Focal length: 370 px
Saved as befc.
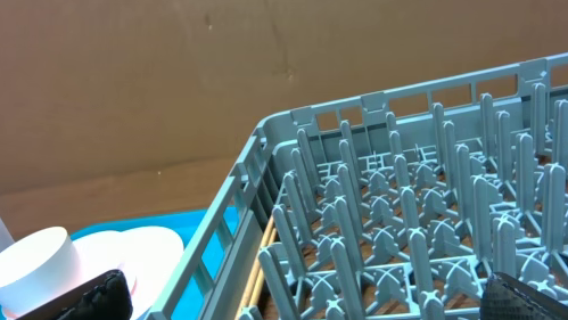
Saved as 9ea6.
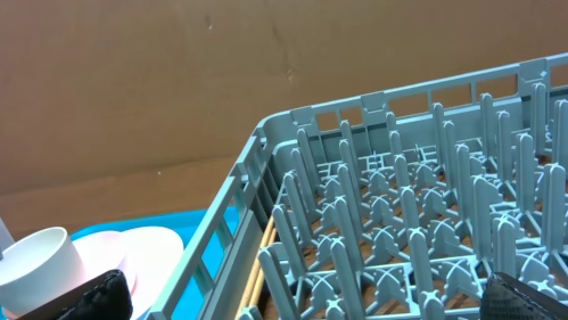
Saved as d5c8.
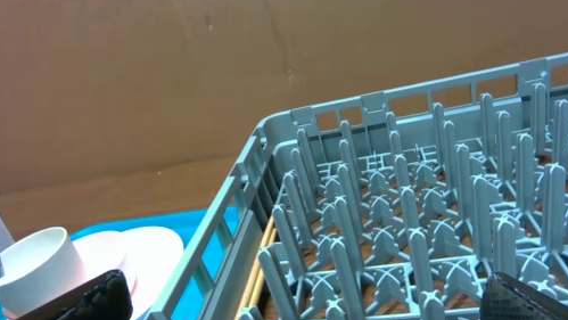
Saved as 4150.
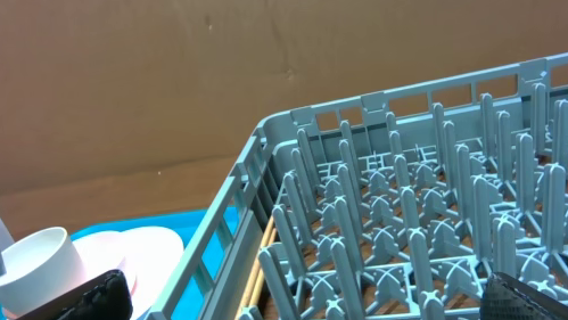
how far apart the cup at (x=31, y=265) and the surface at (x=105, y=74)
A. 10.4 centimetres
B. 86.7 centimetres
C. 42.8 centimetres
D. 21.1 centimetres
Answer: C.
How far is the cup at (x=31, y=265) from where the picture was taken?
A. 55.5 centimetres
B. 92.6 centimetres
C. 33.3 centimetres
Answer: C.
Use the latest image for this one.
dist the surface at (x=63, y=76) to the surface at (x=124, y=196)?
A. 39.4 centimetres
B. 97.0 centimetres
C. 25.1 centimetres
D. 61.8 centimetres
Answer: C.
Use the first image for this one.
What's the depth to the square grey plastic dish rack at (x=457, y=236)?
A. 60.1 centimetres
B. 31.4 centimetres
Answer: B.
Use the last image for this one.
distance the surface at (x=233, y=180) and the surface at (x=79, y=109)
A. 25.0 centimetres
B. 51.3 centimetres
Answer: B.
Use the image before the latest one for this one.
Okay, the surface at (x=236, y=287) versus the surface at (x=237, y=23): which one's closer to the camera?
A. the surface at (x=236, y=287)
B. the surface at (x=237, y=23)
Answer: A.
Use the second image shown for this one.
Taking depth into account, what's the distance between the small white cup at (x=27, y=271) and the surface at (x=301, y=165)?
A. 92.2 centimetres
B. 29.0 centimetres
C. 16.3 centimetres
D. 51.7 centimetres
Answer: B.
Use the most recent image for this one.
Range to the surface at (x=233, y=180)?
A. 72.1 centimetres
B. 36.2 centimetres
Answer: B.
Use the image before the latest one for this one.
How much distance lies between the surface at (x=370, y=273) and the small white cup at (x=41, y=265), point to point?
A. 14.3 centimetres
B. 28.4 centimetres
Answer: B.
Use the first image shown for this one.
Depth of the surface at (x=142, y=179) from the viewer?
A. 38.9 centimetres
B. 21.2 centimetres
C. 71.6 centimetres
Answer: C.
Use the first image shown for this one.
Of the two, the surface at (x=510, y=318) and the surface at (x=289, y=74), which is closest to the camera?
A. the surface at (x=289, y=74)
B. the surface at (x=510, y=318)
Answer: B.
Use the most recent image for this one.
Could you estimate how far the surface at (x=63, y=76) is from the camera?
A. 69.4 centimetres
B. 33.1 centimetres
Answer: A.
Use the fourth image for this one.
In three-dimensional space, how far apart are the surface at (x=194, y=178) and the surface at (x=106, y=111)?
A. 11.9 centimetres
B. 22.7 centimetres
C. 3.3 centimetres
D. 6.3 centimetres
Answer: B.
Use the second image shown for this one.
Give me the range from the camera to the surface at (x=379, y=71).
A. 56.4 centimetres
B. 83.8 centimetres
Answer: A.
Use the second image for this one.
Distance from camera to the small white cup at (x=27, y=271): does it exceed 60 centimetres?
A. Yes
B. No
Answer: B.
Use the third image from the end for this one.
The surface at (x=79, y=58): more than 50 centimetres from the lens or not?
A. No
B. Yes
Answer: B.
